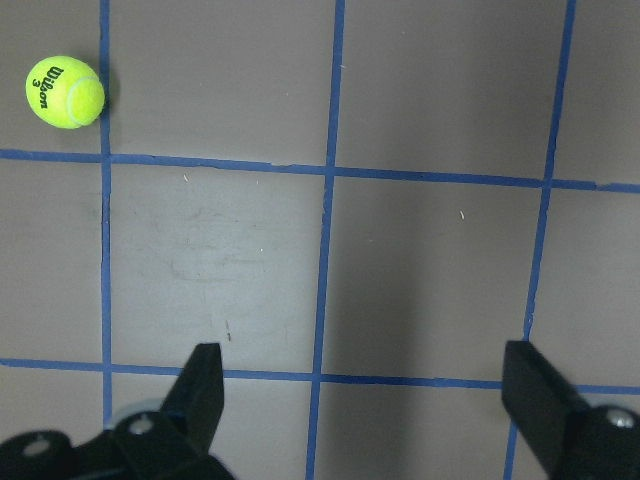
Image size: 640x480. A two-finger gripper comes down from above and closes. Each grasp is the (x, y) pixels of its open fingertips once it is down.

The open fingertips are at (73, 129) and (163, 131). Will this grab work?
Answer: No

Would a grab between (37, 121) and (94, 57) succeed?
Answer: Yes

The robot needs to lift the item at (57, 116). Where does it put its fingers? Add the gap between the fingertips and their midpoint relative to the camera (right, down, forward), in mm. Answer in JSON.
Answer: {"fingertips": [[59, 137], [79, 48]], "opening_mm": 87, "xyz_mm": [-249, -139, 449]}

